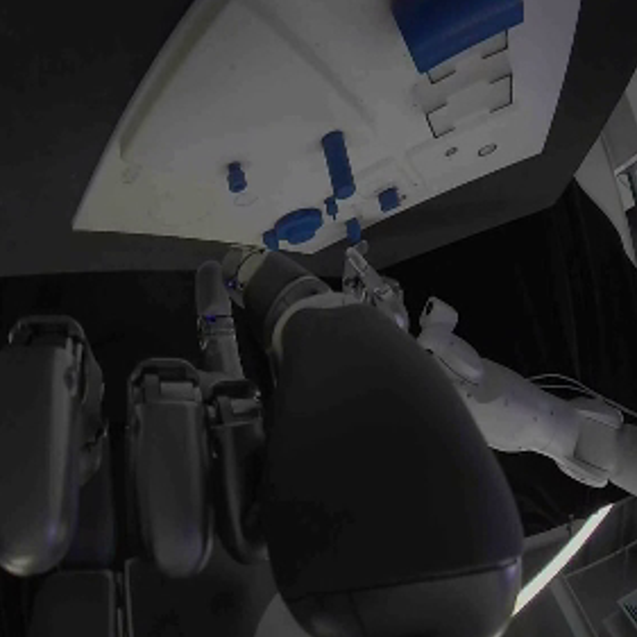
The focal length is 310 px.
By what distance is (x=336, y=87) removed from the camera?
16.8 centimetres

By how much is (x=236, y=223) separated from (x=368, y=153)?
157mm

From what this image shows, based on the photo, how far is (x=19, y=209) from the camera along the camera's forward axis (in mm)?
160

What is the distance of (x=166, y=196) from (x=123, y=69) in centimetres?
11.6

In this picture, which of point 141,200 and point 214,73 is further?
point 141,200

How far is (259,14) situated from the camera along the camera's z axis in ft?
0.355

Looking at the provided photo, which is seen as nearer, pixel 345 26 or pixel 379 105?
pixel 345 26

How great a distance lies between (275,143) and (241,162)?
27mm

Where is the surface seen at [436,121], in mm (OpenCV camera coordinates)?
(90, -118, 205)

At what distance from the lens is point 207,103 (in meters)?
0.142

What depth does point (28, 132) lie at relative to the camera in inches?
4.55

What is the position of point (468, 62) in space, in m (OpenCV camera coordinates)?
(0.100, -0.132, 0.161)

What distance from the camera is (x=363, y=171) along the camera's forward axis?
29.9cm

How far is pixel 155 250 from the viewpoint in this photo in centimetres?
32.5

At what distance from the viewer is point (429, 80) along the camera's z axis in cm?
17.6

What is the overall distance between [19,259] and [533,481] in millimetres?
1626
